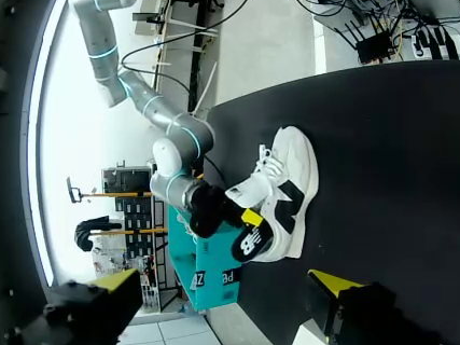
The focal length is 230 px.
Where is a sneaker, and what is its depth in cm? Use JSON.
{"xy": [281, 188], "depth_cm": 43.2}
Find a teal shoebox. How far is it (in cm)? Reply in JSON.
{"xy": [207, 268], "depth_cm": 65.6}
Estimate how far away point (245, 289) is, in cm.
69.7
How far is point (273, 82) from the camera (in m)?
1.727
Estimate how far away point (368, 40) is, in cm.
73.6
